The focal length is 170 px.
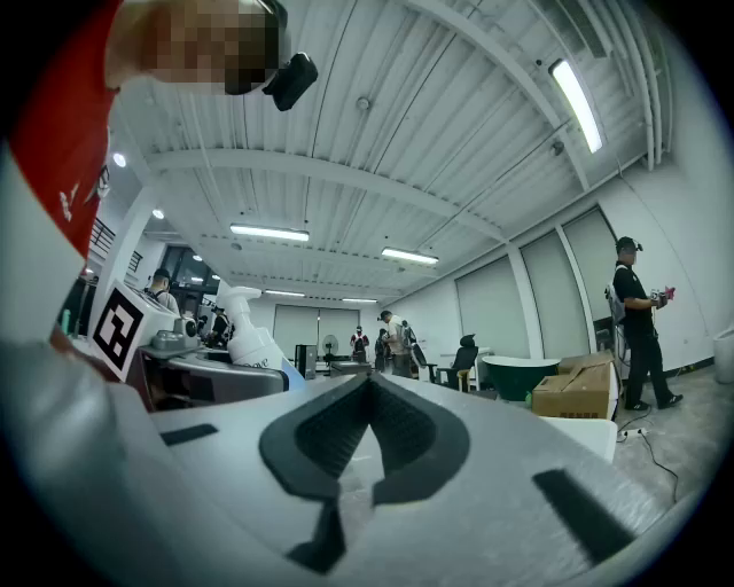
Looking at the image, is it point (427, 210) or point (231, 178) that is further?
point (427, 210)

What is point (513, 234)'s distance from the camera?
8.276 ft

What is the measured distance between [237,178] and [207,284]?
6.918m

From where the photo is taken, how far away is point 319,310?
20.376 ft

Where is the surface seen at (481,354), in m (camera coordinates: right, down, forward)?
(2.155, 1.252, 2.841)

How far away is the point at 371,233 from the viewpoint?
118.00 inches

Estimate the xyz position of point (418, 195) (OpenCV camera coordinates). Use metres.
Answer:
(0.650, -1.221, 2.044)

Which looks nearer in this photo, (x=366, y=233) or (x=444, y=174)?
(x=444, y=174)

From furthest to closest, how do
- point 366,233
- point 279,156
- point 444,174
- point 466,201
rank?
point 366,233, point 466,201, point 444,174, point 279,156

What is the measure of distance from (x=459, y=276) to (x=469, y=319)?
3.520 feet

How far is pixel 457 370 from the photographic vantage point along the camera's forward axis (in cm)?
174.7

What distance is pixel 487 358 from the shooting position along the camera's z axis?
2.595m

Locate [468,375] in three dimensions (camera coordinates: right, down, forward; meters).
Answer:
(1.244, 1.069, 1.838)

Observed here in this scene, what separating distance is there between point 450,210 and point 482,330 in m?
2.652

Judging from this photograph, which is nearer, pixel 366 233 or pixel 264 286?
pixel 366 233

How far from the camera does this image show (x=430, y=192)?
208.9cm

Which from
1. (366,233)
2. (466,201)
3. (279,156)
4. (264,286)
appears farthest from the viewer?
(264,286)

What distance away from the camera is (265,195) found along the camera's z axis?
6.573 feet

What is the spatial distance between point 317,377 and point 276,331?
2111 mm

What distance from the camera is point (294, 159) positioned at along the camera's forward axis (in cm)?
153.9

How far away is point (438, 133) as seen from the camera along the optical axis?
4.341 feet

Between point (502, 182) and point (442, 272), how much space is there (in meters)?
2.712

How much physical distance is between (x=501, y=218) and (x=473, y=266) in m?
1.396
